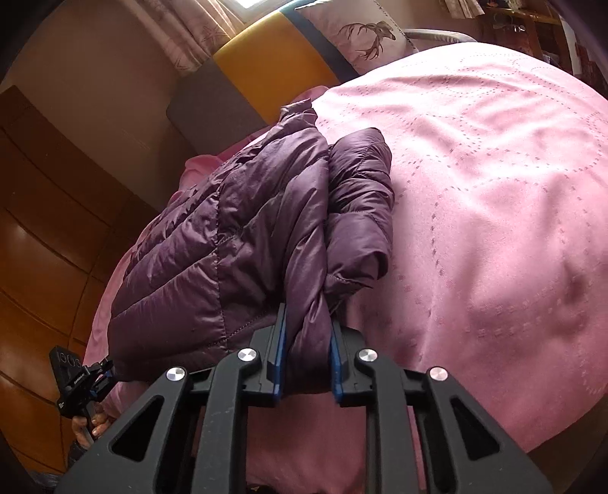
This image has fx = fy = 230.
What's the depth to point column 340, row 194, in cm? approx. 12.9 cm
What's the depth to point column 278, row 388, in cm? approx. 7.0 cm
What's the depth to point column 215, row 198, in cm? approx. 16.4 cm
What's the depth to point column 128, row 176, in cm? approx. 134.3 cm
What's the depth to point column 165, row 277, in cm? approx. 15.1 cm
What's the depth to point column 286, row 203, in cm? approx. 13.0 cm
